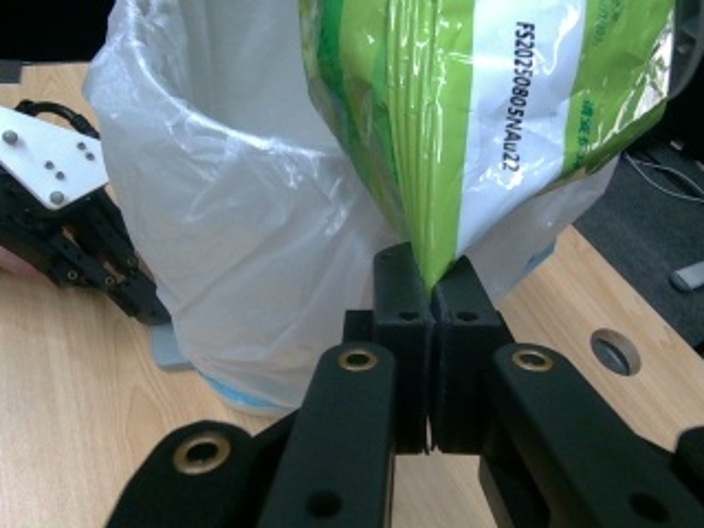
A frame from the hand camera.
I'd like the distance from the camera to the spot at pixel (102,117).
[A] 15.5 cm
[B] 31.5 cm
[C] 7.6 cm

[A]

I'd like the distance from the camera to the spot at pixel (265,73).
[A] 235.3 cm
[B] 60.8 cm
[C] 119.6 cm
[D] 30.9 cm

[D]

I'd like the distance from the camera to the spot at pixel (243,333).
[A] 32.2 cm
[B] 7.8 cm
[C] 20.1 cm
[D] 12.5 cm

[C]

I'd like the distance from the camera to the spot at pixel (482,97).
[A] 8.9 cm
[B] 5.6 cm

[A]

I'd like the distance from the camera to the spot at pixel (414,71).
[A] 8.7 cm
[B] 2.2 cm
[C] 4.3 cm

[A]

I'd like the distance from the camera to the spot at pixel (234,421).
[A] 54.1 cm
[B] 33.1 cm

[B]

